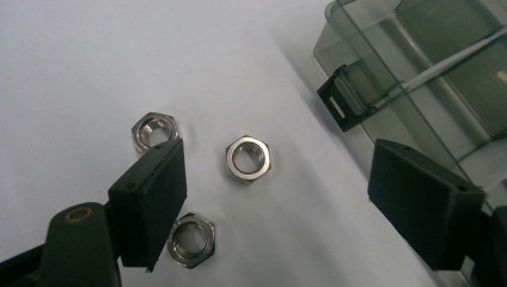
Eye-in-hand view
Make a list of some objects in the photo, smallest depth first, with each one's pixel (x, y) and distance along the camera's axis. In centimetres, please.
- silver metal hex nut: [181, 255], 11.0 cm
- silver metal hex nut: [141, 132], 12.2 cm
- silver metal hex nut: [251, 145], 12.6 cm
- clear plastic box: [429, 77], 15.3 cm

